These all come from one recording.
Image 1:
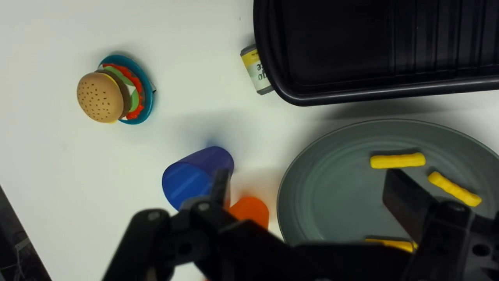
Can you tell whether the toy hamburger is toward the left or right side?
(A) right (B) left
(B) left
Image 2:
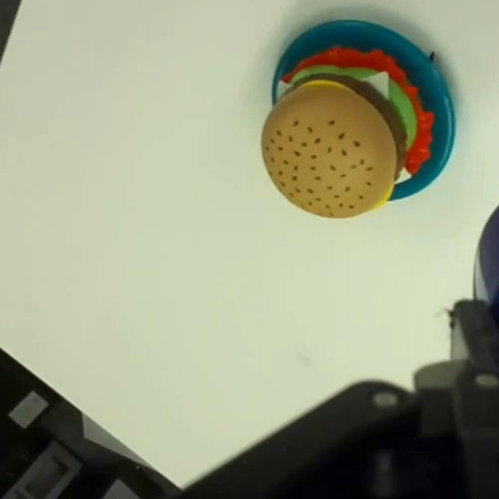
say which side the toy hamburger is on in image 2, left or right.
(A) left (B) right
(B) right
